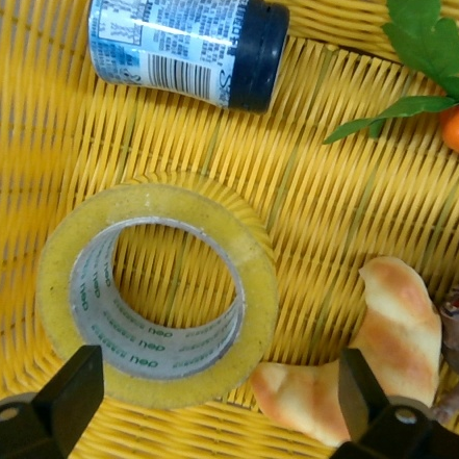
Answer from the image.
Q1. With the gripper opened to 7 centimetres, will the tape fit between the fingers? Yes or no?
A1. No

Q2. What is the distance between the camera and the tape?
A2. About 20.2 centimetres

